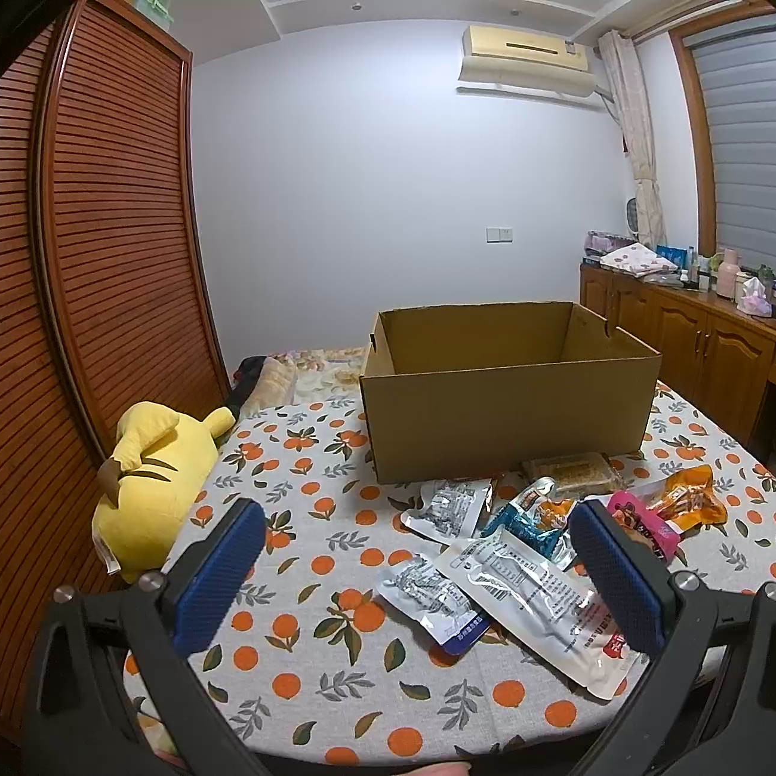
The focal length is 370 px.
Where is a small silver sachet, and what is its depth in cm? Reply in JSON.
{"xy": [449, 505], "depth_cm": 31.1}
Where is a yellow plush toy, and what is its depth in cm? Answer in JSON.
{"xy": [148, 484], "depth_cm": 44.1}
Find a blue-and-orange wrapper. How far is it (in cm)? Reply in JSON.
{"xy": [533, 526], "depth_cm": 28.0}
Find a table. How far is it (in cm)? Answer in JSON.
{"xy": [327, 573], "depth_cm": 26.9}
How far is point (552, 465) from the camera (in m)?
0.34
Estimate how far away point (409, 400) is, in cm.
32.1
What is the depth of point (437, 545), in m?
0.29
